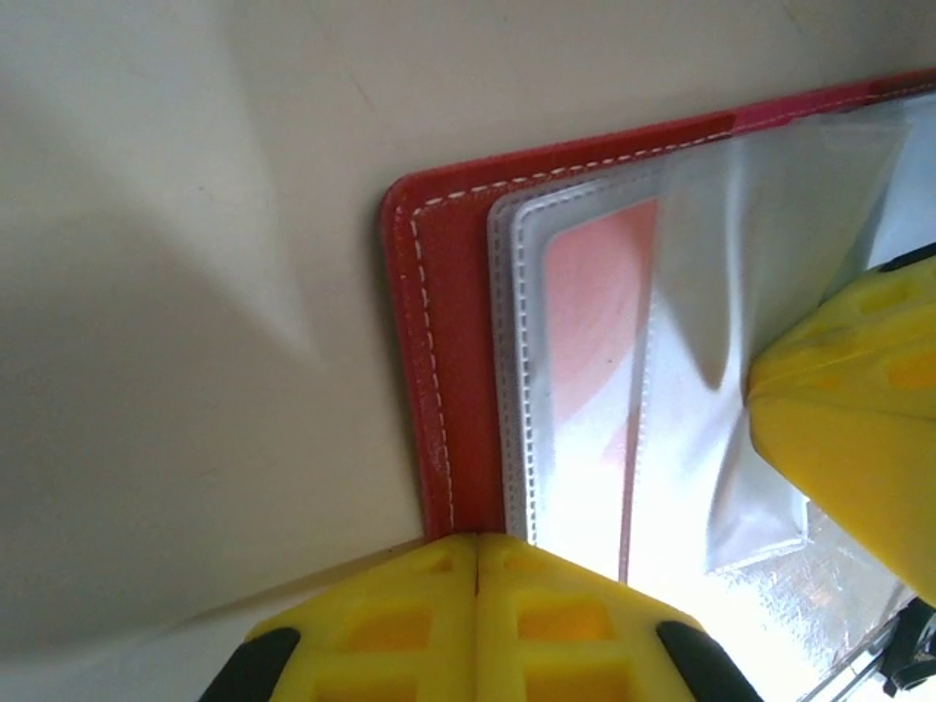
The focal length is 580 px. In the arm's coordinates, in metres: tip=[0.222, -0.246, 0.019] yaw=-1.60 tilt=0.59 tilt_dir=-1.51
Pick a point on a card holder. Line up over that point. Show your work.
Card holder: at (424, 366)
Where the gripper would land: (470, 555)
Error right in the image ≈ -0.009 m
Error up in the image ≈ 0.038 m
Image right, in the arm's axes = (cos(yaw), sin(yaw)) = (cos(-1.60), sin(-1.60)) = (-0.029, -1.000)
Image up, in the arm's axes = (-sin(yaw), cos(yaw)) = (1.000, -0.029)
Move = error right × image right + error up × image up = -0.009 × (-0.029, -1.000) + 0.038 × (1.000, -0.029) = (0.038, 0.008) m
Target = tip + move = (0.222, -0.246) + (0.038, 0.008) = (0.260, -0.238) m
Distance to move = √(0.038² + 0.008²) = 0.039 m
Lined up to begin with (within 0.02 m)? 0.039 ≥ 0.02, so no
